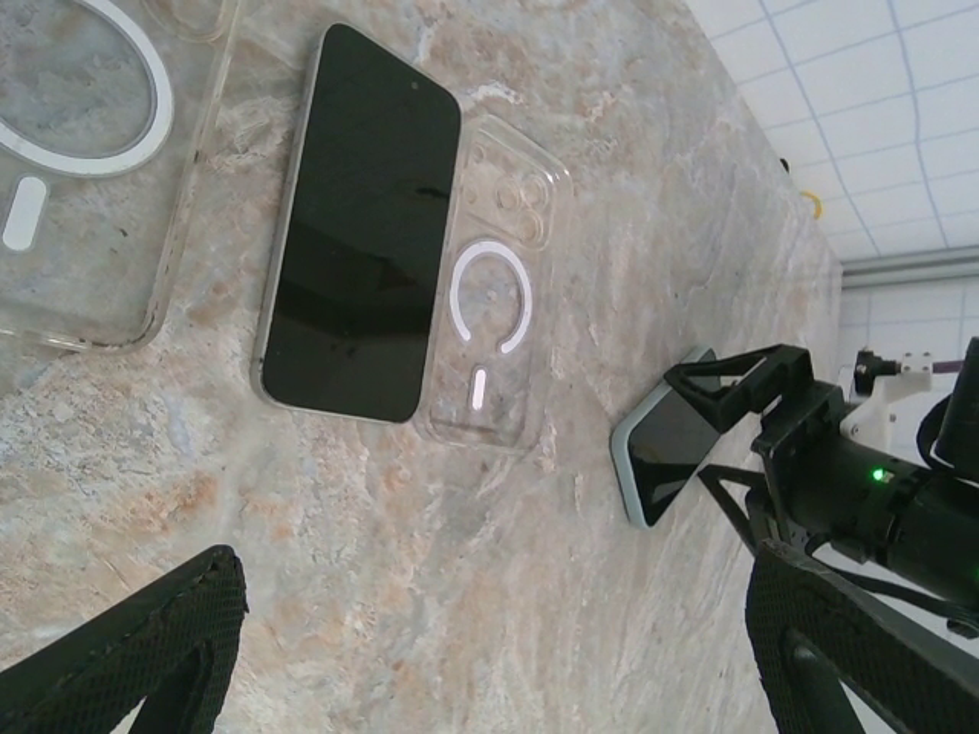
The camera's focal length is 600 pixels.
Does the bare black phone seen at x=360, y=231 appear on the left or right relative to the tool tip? left
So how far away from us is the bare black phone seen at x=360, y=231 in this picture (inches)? 9.0 in
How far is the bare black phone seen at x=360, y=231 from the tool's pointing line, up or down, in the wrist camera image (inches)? up by 0.6 in
